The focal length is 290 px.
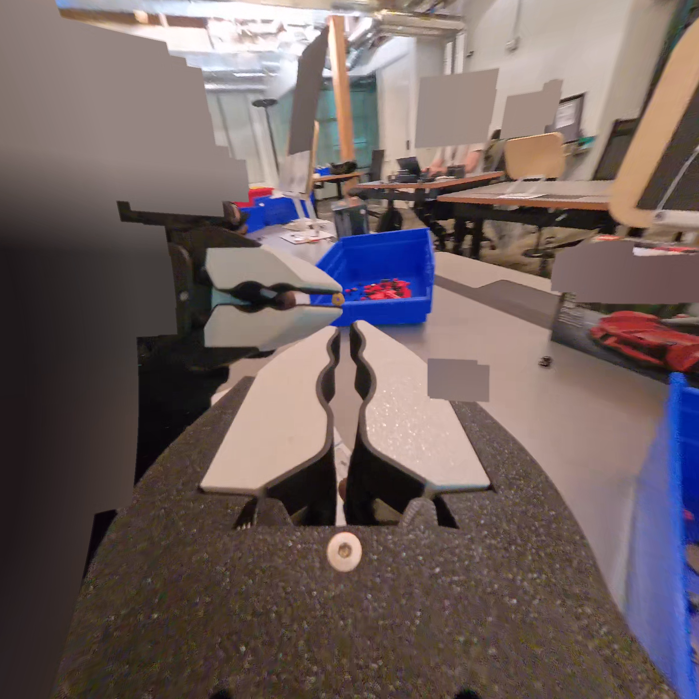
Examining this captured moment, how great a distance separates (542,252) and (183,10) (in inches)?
189.62

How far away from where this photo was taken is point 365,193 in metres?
3.233

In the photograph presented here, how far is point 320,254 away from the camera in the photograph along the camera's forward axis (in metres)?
0.974

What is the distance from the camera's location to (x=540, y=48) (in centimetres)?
381.7

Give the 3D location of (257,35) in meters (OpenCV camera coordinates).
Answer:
(-1.472, -5.041, 4.713)

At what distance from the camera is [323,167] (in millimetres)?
4470

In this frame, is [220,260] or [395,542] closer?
[395,542]

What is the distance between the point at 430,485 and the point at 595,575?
2.9 cm

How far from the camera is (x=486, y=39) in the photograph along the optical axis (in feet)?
14.264

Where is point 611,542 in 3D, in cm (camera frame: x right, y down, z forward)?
(19.7, 14.5, 22.0)

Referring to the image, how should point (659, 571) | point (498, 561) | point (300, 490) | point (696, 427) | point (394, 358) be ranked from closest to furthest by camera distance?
point (498, 561) < point (300, 490) < point (394, 358) < point (659, 571) < point (696, 427)

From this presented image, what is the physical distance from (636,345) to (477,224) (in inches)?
91.44

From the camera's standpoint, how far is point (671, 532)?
138 mm

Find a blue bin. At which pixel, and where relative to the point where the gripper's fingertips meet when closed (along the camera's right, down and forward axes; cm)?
(378, 314), offset (5.1, -5.1, 35.8)

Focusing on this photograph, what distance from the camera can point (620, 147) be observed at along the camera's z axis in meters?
2.319

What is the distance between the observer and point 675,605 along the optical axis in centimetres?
11.5

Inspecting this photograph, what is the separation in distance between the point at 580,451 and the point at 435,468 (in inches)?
12.13

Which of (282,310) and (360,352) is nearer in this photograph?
(360,352)
